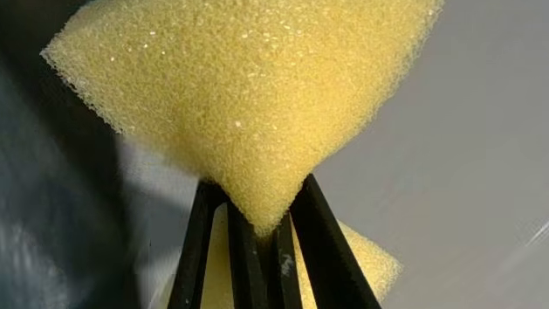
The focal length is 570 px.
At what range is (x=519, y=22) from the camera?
44.0 centimetres

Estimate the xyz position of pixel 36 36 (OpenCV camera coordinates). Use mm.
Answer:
(-185, -92, 426)

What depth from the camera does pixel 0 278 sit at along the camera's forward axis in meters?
0.437

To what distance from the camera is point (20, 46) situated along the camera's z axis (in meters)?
0.442

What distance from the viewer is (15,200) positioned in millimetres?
460

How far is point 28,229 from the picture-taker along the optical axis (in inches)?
18.17

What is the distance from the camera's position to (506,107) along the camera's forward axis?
45.1 cm

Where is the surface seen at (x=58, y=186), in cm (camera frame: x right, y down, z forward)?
(-19.2, 2.9, 48.8)

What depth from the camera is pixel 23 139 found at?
47.5 cm

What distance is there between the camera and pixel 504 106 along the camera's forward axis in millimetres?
451

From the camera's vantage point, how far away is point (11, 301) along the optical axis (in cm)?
43.7
